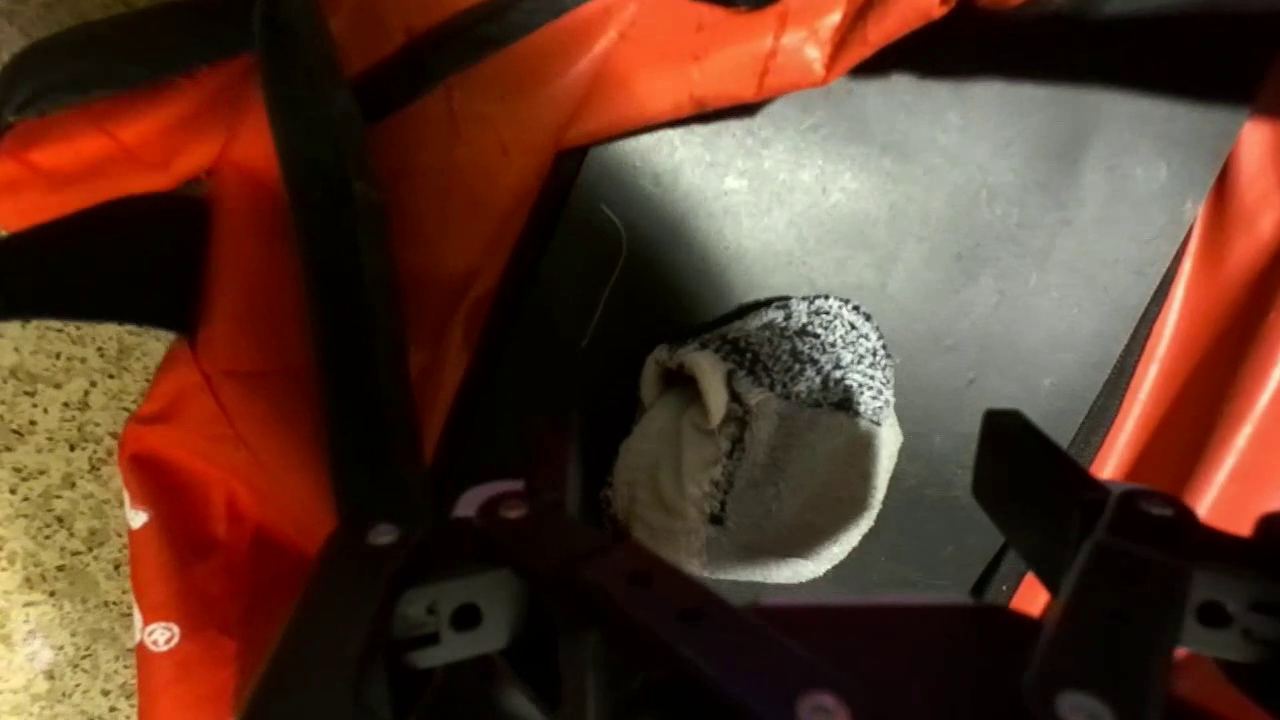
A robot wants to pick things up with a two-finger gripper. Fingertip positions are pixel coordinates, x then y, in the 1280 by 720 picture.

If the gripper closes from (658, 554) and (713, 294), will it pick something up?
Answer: Yes

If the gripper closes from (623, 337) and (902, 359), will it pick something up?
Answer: Yes

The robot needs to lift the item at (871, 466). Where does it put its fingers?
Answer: [[654, 541], [758, 284]]

